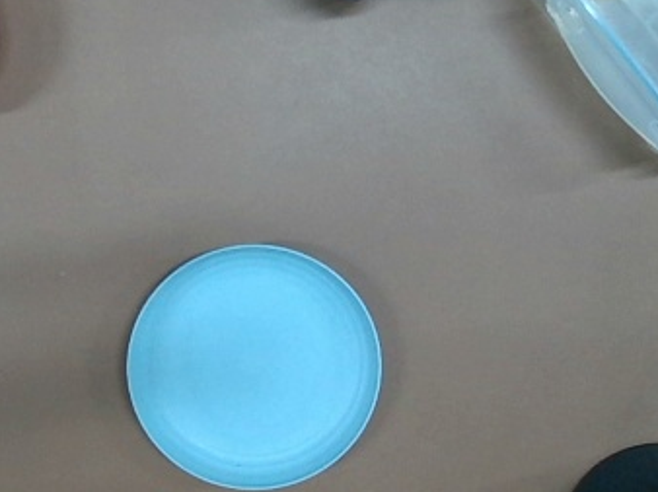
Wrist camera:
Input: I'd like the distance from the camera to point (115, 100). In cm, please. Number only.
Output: 57.0
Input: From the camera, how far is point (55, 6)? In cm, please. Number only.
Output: 55.6
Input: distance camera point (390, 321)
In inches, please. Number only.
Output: 24.3
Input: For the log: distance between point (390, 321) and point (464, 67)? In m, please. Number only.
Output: 0.208
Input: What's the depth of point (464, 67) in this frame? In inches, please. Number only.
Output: 23.5
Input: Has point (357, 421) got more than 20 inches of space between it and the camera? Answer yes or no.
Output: Yes.
